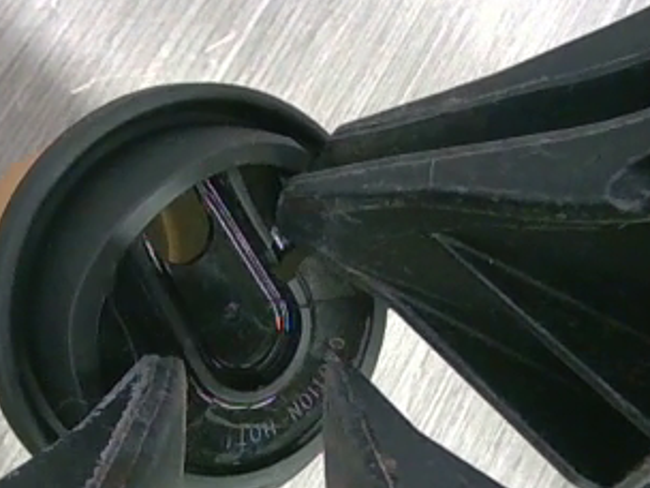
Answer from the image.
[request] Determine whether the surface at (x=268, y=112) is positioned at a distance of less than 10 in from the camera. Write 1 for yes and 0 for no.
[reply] 1
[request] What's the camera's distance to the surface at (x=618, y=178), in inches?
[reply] 4 in
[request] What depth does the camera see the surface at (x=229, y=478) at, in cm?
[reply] 16 cm
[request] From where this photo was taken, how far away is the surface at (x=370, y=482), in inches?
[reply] 3 in
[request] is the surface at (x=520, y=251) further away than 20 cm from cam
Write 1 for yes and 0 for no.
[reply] 0
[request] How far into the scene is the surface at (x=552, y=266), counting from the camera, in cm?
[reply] 13 cm
